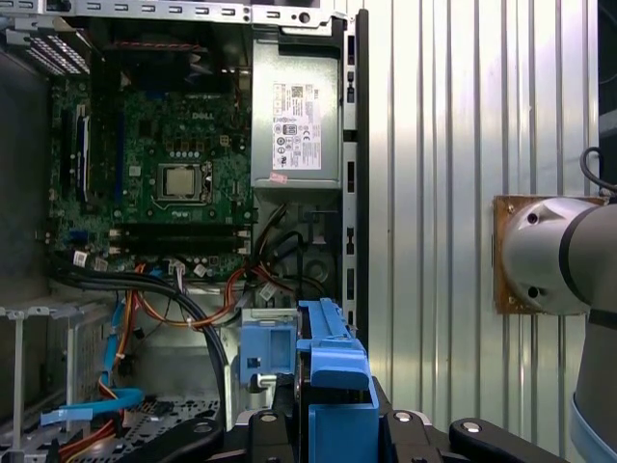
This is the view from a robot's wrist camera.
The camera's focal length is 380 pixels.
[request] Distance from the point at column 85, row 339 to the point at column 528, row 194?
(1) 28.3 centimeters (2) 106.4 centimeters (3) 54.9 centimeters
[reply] (3) 54.9 centimeters
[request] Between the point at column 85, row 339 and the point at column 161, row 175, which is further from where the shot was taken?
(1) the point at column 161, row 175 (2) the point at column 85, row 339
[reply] (1) the point at column 161, row 175
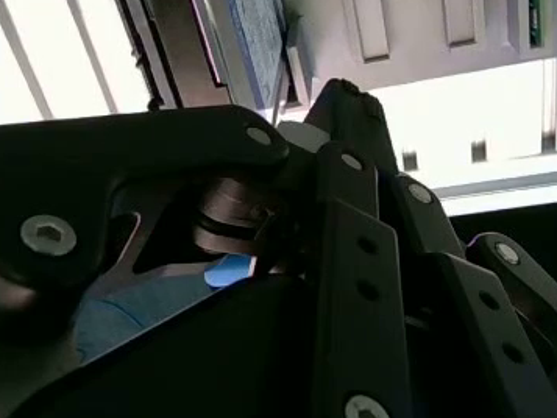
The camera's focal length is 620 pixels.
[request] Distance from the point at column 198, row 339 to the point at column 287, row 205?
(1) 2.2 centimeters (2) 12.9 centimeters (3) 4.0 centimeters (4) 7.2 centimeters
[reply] (3) 4.0 centimeters
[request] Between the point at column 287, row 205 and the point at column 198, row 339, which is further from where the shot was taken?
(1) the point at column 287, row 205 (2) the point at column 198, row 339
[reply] (1) the point at column 287, row 205
